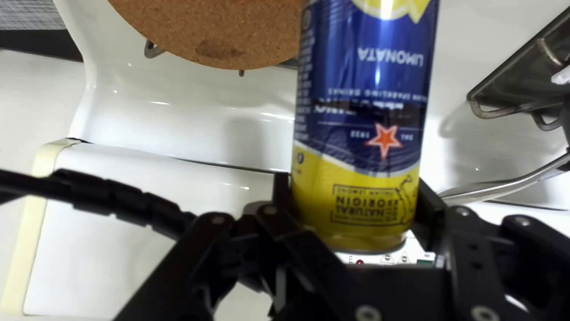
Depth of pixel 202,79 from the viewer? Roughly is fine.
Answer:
~39 centimeters
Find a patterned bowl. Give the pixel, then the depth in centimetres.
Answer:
This photo doesn't show any patterned bowl.
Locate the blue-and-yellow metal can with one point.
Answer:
362,127
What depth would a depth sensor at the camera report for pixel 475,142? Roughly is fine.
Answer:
~49 centimeters
